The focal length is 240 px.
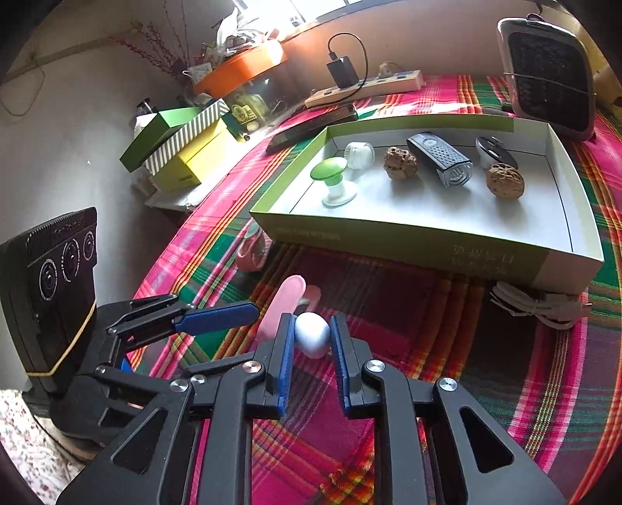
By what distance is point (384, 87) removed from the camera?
0.338 meters

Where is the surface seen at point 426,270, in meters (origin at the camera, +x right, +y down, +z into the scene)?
(0.071, 0.006, 0.132)

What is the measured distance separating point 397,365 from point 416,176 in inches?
5.96

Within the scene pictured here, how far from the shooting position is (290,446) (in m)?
0.104

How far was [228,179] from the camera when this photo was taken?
0.400m

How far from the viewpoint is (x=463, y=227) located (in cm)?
13.4

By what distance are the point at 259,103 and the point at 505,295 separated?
64.9 cm

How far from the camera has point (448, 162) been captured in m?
0.141

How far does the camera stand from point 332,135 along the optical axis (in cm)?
25.1

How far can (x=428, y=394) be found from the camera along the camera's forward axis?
0.066 meters

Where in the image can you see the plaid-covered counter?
(446, 373)

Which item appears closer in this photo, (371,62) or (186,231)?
(186,231)

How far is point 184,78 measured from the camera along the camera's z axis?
0.559 m

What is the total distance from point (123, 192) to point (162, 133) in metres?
0.723

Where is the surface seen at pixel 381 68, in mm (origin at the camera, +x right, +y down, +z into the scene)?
(142, -377, 340)

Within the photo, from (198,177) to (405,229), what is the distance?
0.500m

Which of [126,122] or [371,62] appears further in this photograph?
[126,122]

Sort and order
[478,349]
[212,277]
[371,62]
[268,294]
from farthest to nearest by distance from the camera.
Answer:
1. [371,62]
2. [212,277]
3. [268,294]
4. [478,349]
